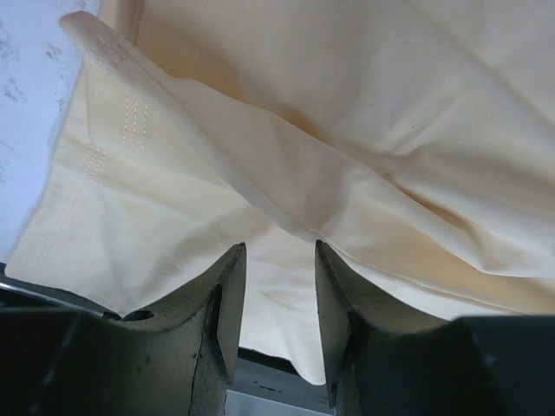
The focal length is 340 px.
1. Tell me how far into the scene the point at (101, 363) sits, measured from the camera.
Roughly 3.8 cm
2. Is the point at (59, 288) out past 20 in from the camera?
No
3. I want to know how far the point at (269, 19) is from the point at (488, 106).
Roughly 8.5 cm
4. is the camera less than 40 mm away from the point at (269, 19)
No
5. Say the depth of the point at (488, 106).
Roughly 12.4 cm
